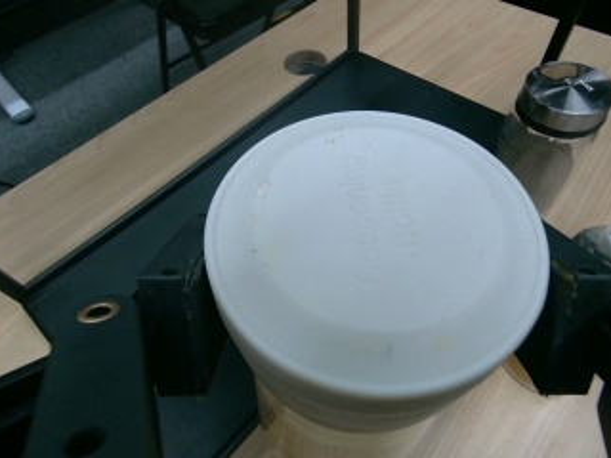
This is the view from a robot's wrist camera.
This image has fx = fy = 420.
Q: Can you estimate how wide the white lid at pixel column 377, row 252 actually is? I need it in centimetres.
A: 6.5
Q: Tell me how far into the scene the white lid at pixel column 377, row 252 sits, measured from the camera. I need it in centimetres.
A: 7.8
